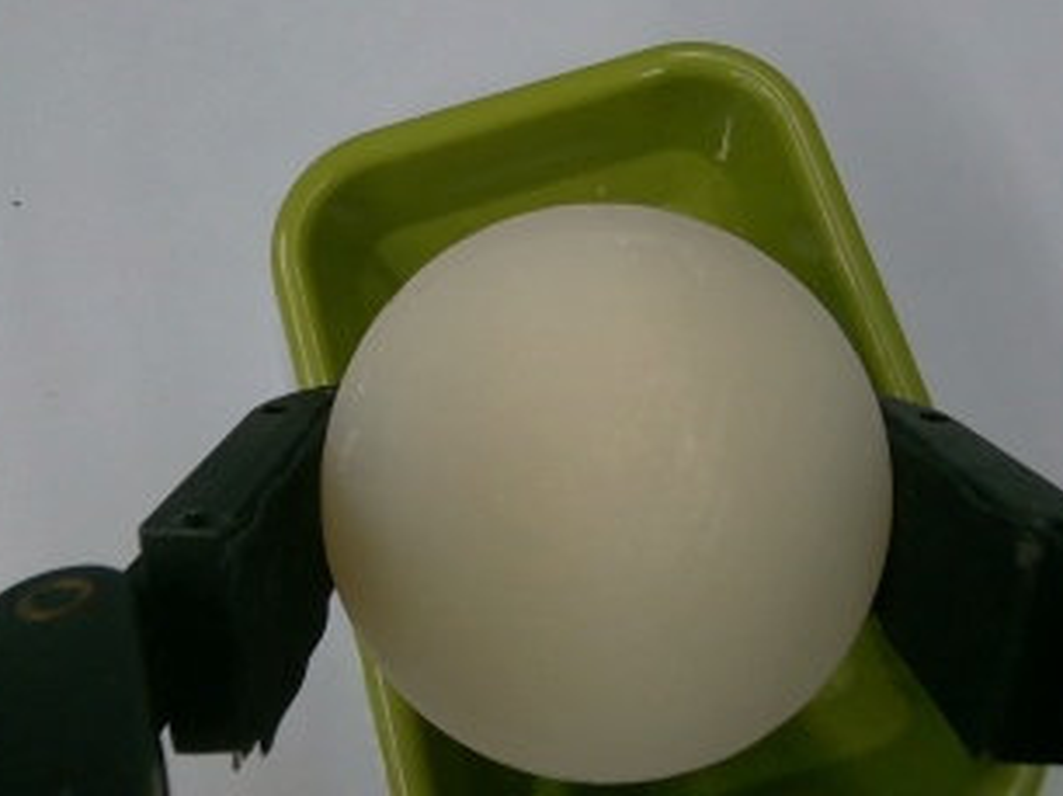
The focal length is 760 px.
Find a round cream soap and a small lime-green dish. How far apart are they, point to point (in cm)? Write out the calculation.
Round cream soap: pixel (606, 460), depth: about 6.6 cm
Small lime-green dish: pixel (672, 126), depth: about 13.5 cm
Offset across the image: about 5.6 cm
Depth offset = 13.5 - 6.6 = 6.9 cm
Distance = sqrt(offset across the image^2 + depth offset^2) = sqrt(5.6^2 + 6.9^2) = 8.9 cm
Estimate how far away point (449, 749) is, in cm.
11.3
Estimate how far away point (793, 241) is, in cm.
12.5
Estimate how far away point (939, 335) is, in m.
0.149
